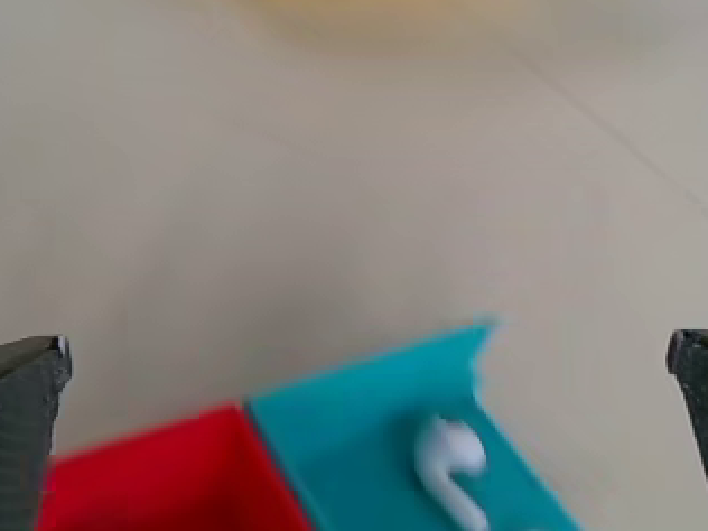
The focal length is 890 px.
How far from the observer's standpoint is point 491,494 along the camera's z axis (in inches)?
8.52

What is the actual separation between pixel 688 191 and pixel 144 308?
21.7 centimetres

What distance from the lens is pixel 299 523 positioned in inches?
6.83

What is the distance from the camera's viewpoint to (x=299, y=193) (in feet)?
0.969

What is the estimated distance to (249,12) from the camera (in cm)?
38.3

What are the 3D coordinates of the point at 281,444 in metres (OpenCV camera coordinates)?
(-0.016, 0.040, 0.197)

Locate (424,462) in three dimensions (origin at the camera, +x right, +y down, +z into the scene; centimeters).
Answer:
(1.7, 4.9, 21.6)

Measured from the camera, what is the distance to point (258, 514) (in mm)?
187

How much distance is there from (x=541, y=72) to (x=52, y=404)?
33.2 centimetres

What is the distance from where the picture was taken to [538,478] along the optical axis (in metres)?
0.220

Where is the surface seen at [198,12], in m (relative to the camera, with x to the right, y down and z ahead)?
(-0.066, -0.106, 0.375)

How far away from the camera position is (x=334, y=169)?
1.016 feet

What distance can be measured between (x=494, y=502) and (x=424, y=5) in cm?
27.1

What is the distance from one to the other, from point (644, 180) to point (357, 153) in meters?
0.114

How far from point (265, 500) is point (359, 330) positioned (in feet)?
0.250

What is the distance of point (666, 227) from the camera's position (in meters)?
0.324

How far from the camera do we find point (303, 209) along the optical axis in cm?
28.9
